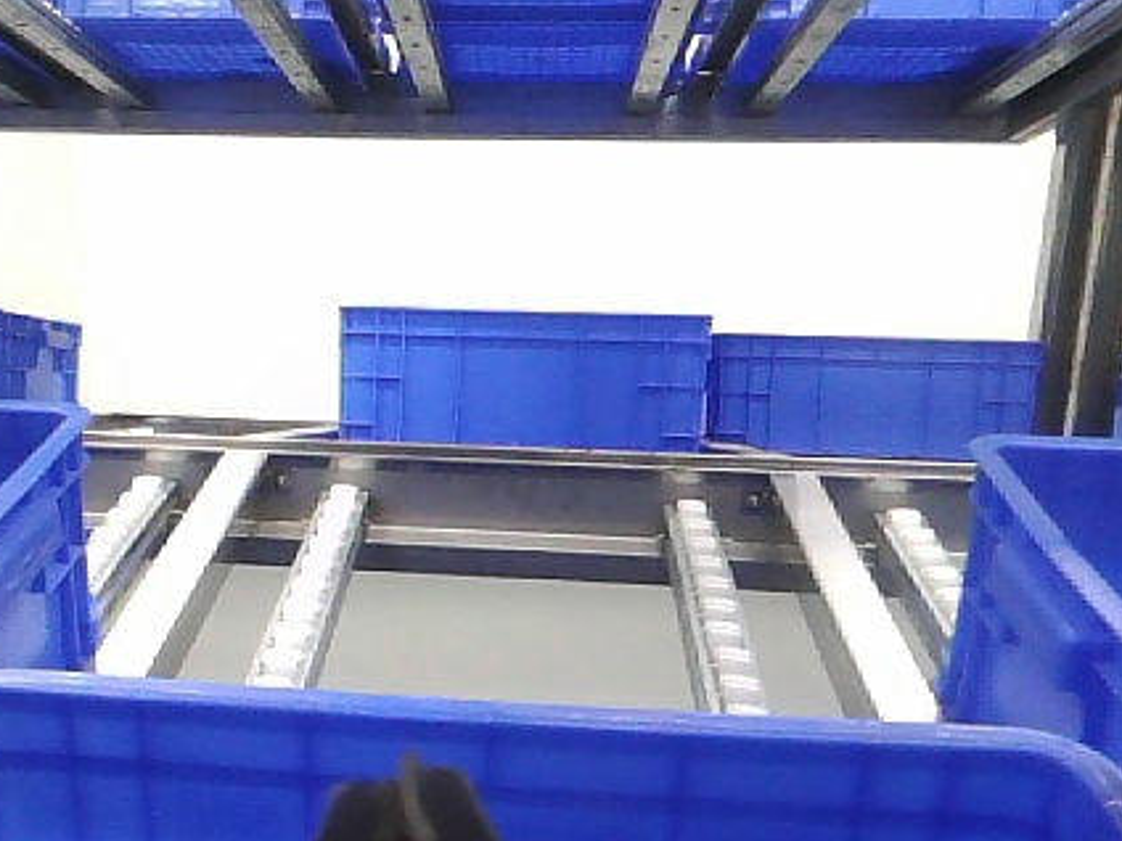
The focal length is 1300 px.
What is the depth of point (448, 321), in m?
1.503
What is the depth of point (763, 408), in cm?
179.4
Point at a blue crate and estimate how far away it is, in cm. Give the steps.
Pixel: (591, 382)
Endpoints: (343, 375), (706, 383)
Apparent size = √((706 - 343)² + (383 - 375)²) = 363 px
Real size ≈ 41.7 cm
Distance = focal length · real size / apparent size = 1300 · 41.7 / 363 = 149.3 cm
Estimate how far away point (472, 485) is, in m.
1.154
